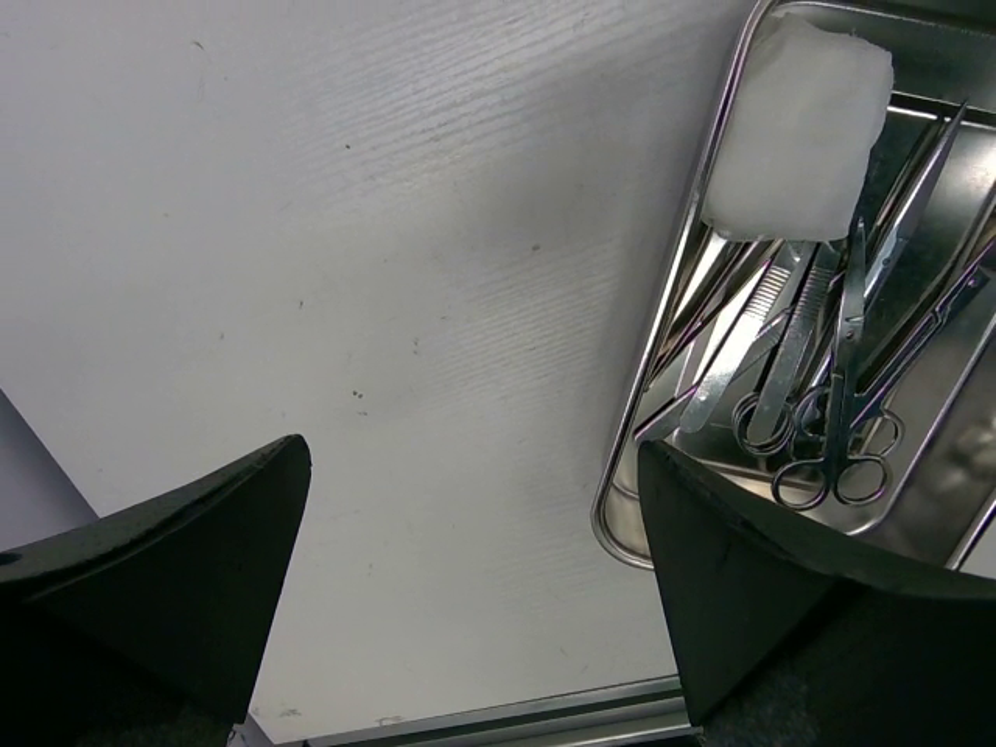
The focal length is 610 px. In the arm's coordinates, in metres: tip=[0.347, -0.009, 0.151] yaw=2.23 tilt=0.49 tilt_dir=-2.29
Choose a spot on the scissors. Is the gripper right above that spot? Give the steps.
Scissors: pixel (834, 462)
Spot straight below the gripper: (518, 298)
Error right in the picture ≈ 0.148 m
Error up in the picture ≈ -0.070 m
Picture right, in the arm's axes = (cos(yaw), sin(yaw)) = (cos(2.23), sin(2.23)) = (-0.612, 0.790)
Picture up, in the arm's axes = (-sin(yaw), cos(yaw)) = (-0.790, -0.612)
Move = error right × picture right + error up × picture up = 0.148 × (-0.612, 0.790) + (-0.070) × (-0.790, -0.612) = (-0.035, 0.160) m
Target = tip + move = (0.347, -0.009) + (-0.035, 0.160) = (0.312, 0.151) m
Length of the move = √((-0.035)² + 0.160²) = 0.164 m
Lined up (within 0.02 m)? 0.164 ≥ 0.02, so no
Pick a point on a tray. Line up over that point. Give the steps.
Tray: pixel (936, 509)
Spot straight below the gripper: (518, 298)
Error right in the picture ≈ 0.187 m
Error up in the picture ≈ -0.082 m
Picture right, in the arm's axes = (cos(yaw), sin(yaw)) = (cos(2.23), sin(2.23)) = (-0.612, 0.790)
Picture up, in the arm's axes = (-sin(yaw), cos(yaw)) = (-0.790, -0.612)
Move = error right × picture right + error up × picture up = 0.187 × (-0.612, 0.790) + (-0.082) × (-0.790, -0.612) = (-0.050, 0.198) m
Target = tip + move = (0.347, -0.009) + (-0.050, 0.198) = (0.297, 0.189) m
Length of the move = √((-0.050)² + 0.198²) = 0.204 m
Lined up before moving (within 0.02 m)? 0.204 ≥ 0.02, so no
